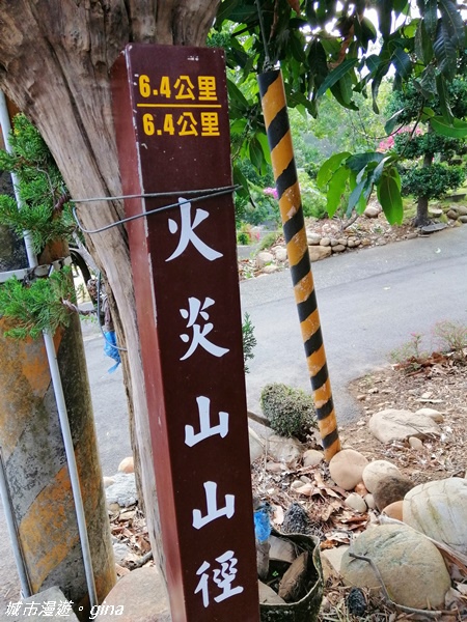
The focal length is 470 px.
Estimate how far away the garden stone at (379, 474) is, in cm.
222.7
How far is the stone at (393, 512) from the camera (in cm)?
183.5
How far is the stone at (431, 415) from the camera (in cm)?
245.3
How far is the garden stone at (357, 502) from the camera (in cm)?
210.1
